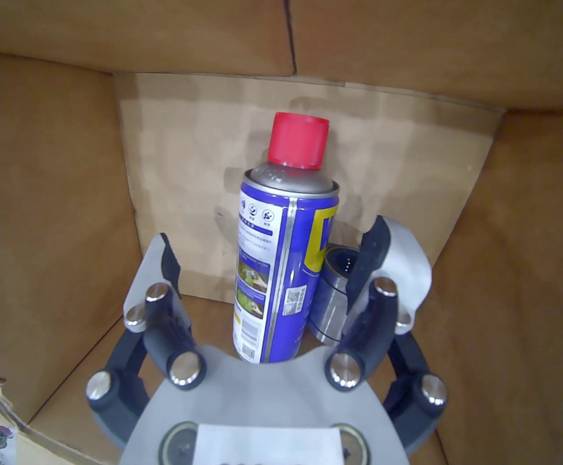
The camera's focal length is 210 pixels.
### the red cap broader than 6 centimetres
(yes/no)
no

